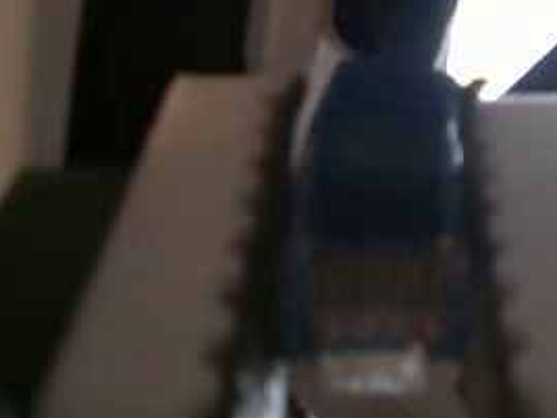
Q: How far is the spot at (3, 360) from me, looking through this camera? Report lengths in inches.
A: 3.2
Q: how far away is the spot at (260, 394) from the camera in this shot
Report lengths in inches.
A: 3.0
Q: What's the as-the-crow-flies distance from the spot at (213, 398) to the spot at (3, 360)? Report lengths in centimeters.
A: 1.3
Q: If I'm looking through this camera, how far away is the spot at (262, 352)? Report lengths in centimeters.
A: 7.9
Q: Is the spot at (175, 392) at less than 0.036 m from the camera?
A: no
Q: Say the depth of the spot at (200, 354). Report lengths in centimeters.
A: 8.2
